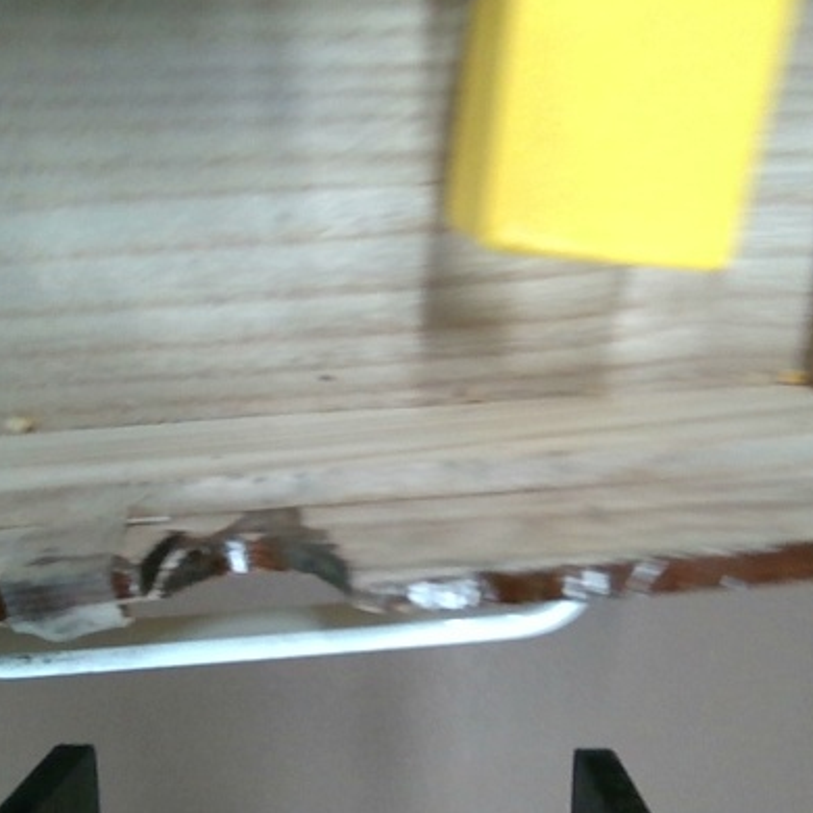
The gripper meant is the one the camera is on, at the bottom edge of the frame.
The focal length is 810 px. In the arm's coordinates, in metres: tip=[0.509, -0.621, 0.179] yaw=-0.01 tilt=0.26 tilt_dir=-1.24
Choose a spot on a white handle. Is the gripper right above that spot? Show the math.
White handle: at (176, 641)
Going straight down, the gripper lands at: (323, 599)
Error right in the picture: about -0.036 m
Error up in the picture: about 0.015 m (measured in the arm's xy plane; from this camera angle, the point appears below the landing spot)
Picture right, in the arm's axes = (cos(yaw), sin(yaw)) = (cos(-0.01), sin(-0.01)) = (1.000, -0.010)
Picture up, in the arm's axes = (-sin(yaw), cos(yaw)) = (0.010, 1.000)
Move = error right * picture right + error up * picture up = -0.036 * (1.000, -0.010) + 0.015 * (0.010, 1.000) = (-0.036, 0.015) m
Goal = tip + move = (0.509, -0.621) + (-0.036, 0.015) = (0.473, -0.606) m
Distance to move = sqrt((-0.036)^2 + 0.015^2) = 0.039 m
Lined up (within 0.02 m)? 0.039 >= 0.02, so no
